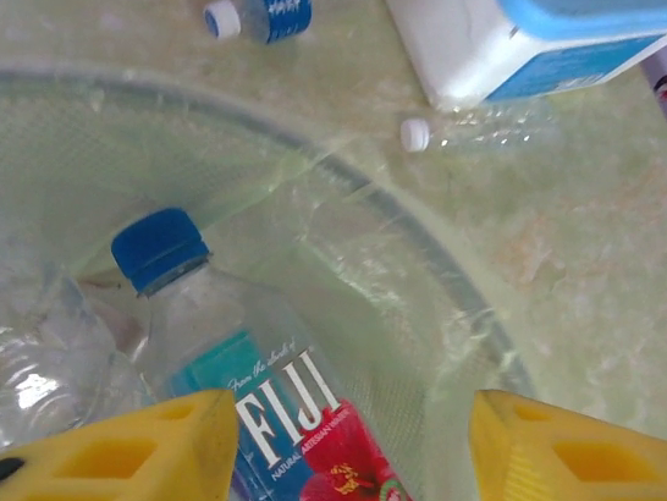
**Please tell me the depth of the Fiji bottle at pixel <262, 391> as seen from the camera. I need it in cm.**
16.3 cm

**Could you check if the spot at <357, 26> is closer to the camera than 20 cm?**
no

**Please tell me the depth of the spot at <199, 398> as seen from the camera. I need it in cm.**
8.8 cm

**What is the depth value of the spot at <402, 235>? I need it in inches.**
5.7 in

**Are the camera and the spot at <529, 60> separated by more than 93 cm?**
no

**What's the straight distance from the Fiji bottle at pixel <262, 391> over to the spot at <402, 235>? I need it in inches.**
2.8 in

